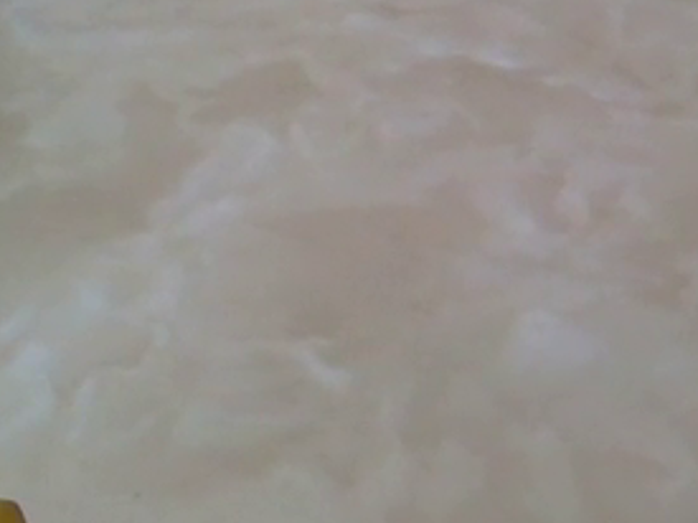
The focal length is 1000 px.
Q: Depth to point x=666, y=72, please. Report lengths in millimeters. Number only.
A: 289
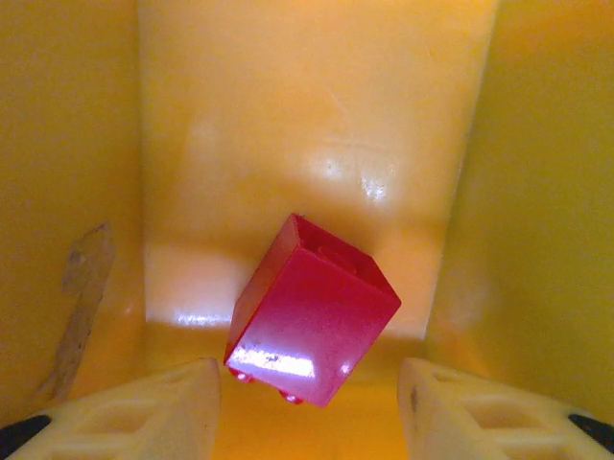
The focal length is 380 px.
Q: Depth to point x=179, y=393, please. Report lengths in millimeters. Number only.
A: 71
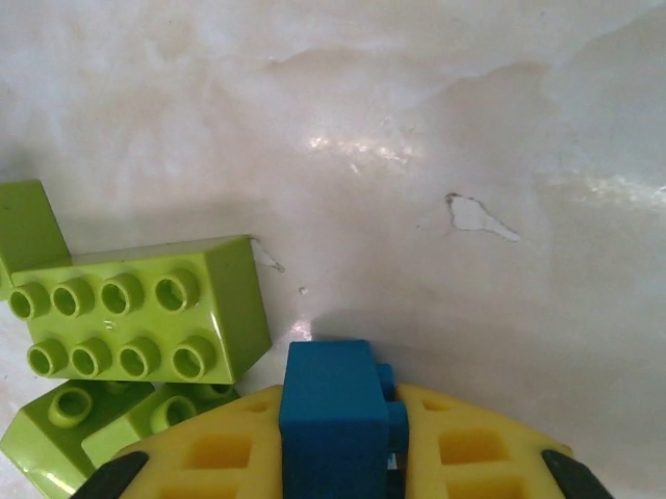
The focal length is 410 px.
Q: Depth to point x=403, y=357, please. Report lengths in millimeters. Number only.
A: 99
